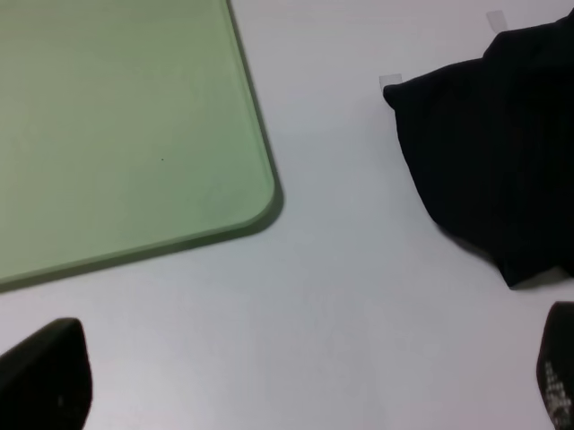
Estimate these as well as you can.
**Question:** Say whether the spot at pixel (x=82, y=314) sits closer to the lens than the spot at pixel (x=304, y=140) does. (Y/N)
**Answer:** Y.

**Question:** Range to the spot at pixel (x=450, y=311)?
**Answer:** ~371mm.

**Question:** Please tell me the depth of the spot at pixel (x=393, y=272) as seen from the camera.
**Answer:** ~386mm.

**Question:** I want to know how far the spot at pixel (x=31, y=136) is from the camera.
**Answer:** ~436mm.

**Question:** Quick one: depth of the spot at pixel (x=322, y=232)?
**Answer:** ~398mm.

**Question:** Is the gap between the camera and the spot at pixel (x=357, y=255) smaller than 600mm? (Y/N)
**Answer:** Y.

